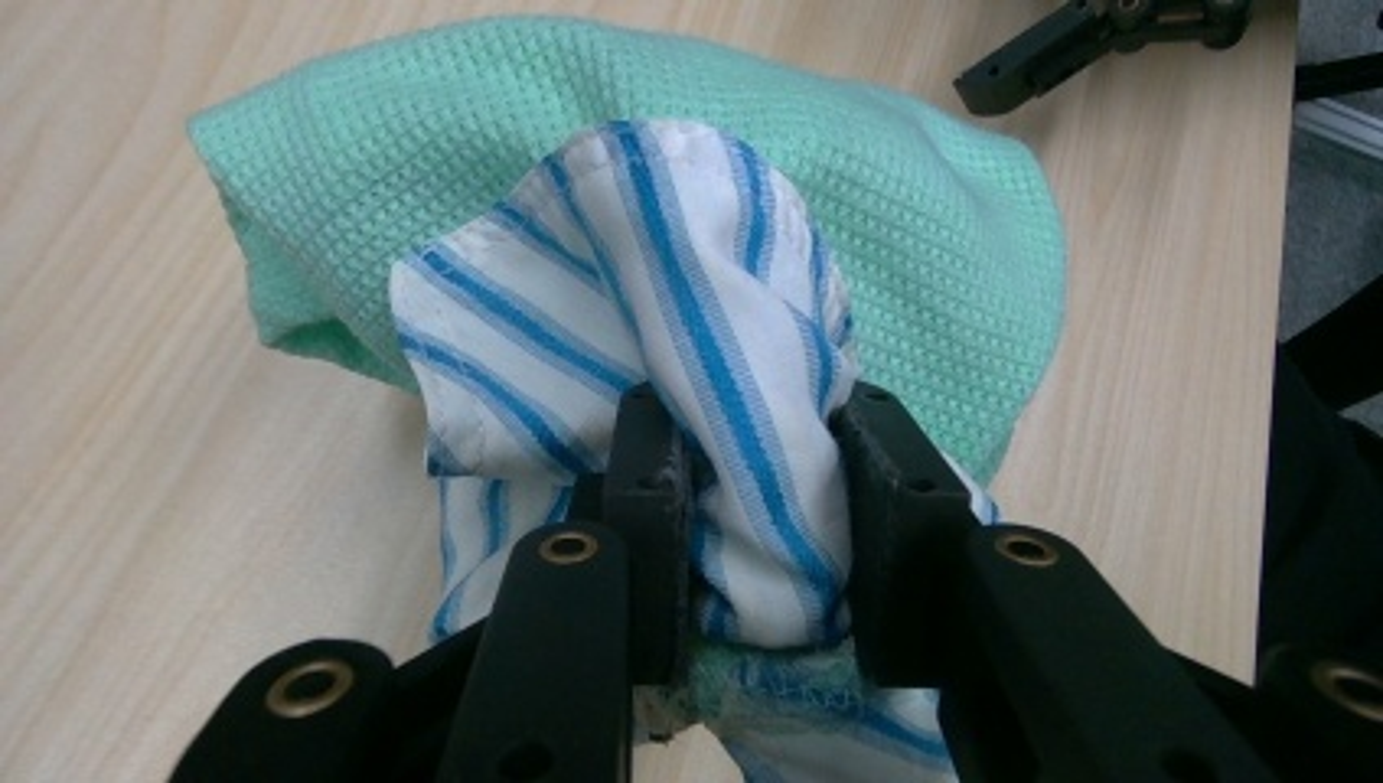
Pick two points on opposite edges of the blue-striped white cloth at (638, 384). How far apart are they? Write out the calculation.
Real size ≈ 5.8 cm
Opposite edges: (422, 384), (849, 384)
Size in pixels = 849 - 422 = 427 px
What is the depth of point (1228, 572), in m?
0.21
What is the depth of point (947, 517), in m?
0.07
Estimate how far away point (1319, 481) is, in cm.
31.1
